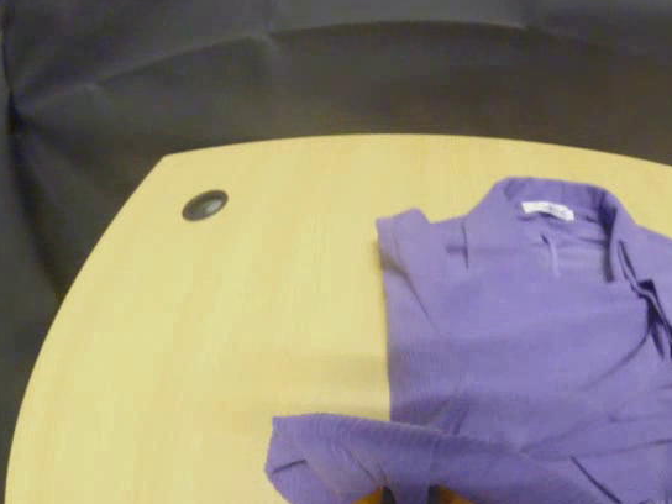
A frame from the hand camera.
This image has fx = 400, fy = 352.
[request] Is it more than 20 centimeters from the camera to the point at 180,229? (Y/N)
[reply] Y.
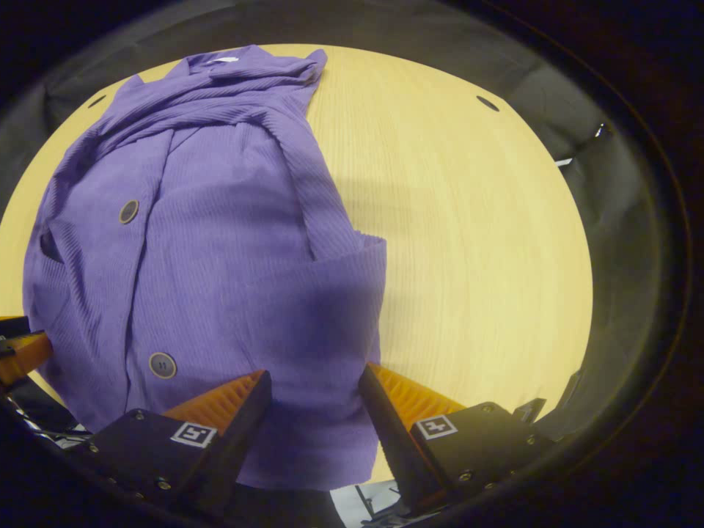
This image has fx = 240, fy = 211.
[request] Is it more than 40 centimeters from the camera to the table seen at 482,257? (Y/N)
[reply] N.
